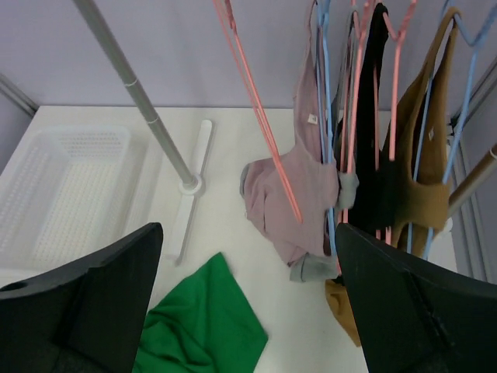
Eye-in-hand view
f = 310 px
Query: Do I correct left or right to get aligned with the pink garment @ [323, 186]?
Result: The answer is right.
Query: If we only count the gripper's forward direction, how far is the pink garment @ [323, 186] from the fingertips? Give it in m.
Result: 0.116 m in the pointing direction.
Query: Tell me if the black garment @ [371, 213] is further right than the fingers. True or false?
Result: True.
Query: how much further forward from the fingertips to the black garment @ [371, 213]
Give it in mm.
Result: Roughly 88 mm.
